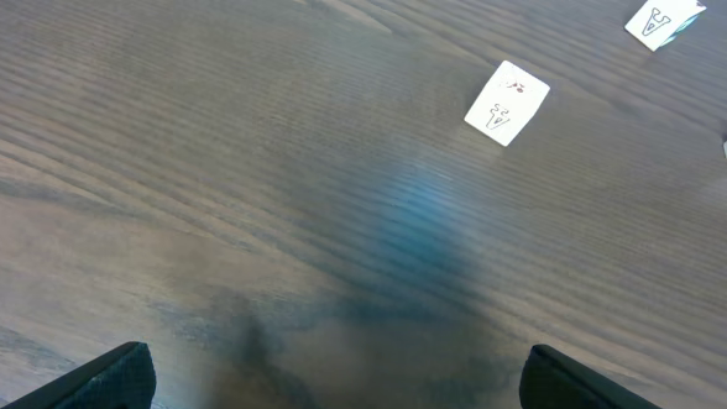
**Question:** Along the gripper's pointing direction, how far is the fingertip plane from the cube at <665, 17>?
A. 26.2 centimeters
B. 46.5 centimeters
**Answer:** A

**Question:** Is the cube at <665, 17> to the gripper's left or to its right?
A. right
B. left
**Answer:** A

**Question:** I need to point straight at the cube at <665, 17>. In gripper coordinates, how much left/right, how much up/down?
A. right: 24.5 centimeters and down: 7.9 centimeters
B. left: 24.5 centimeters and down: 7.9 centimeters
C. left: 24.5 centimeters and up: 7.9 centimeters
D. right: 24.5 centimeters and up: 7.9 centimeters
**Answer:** D

